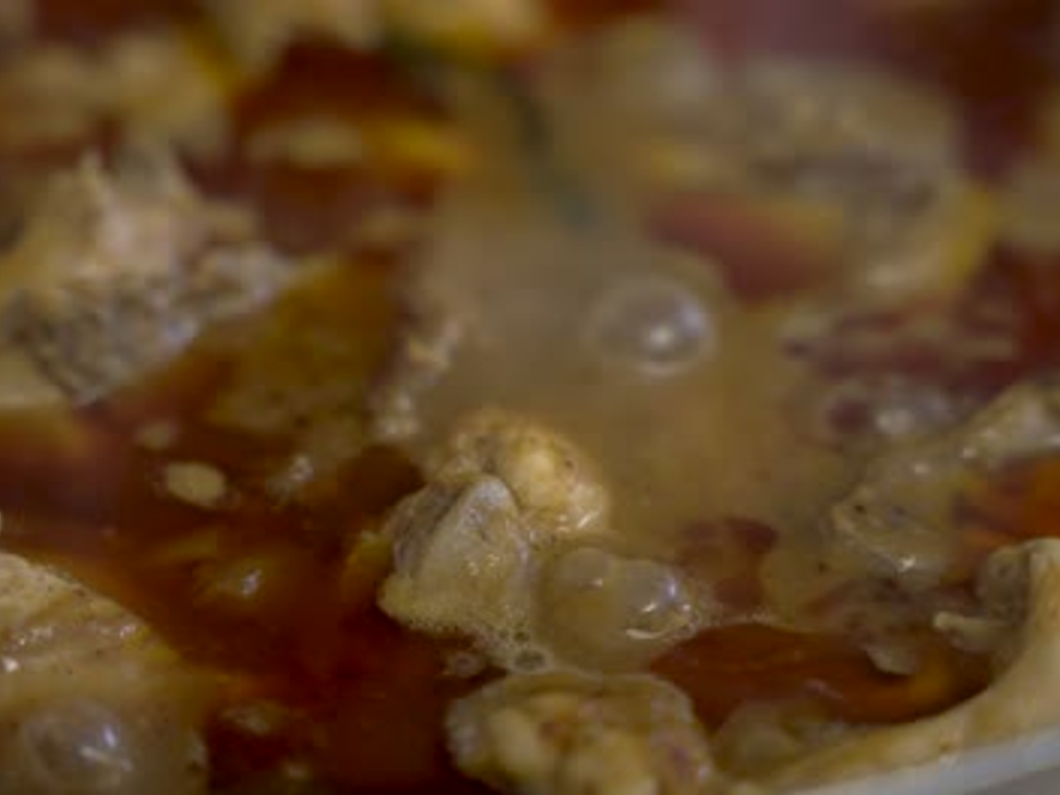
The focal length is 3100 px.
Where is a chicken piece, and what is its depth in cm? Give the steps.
Position in the image: (778, 161)
Opposite edges: (549, 70), (989, 239)
Apparent size = √((989 - 549)² + (239 - 70)²) = 471 px
True size ≈ 7.0 cm
Distance from the camera = focal length × true size / apparent size = 3100 × 7.0 / 471 = 46.1 cm
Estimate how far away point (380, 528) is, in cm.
39.1
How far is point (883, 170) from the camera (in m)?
0.45
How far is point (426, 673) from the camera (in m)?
0.38
